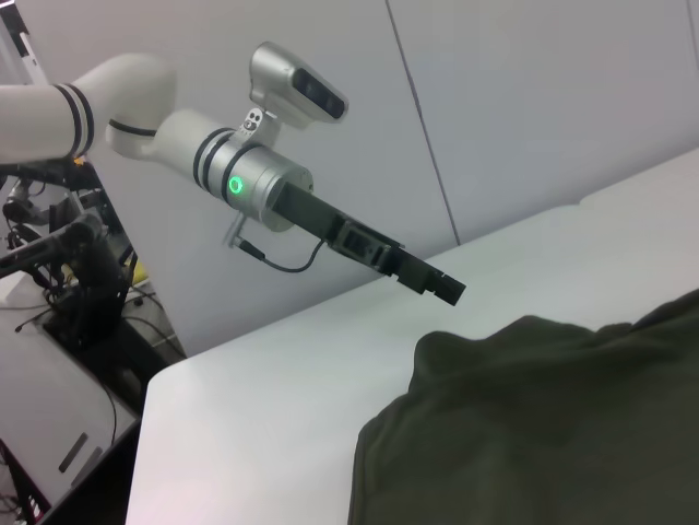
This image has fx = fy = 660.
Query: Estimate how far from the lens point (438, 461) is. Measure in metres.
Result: About 0.472 metres from the camera.
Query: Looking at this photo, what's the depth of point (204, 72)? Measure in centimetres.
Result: About 76.1 centimetres.
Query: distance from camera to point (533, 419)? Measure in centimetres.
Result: It's roughly 47.5 centimetres from the lens.
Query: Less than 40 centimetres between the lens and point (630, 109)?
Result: no
